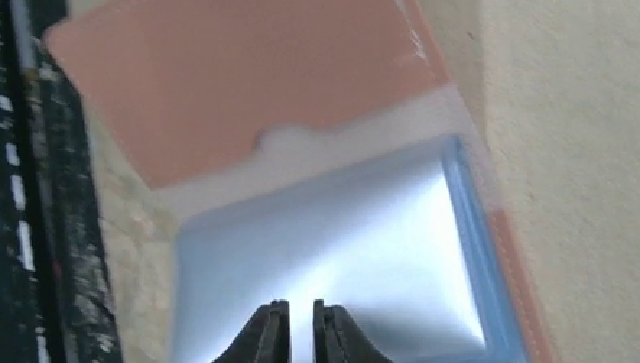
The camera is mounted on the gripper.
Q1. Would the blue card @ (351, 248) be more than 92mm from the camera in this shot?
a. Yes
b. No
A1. a

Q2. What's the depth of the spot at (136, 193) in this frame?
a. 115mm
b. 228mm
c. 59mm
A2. b

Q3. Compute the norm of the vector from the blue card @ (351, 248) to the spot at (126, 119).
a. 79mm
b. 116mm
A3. a

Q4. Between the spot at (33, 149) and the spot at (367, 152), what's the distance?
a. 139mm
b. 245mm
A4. a

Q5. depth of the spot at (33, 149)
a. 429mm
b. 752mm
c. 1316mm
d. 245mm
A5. d

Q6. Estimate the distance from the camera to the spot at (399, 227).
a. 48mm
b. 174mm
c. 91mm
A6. b

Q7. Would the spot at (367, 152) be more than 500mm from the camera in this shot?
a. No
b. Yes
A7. a

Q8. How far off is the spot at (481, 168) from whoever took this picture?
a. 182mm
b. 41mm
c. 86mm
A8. a

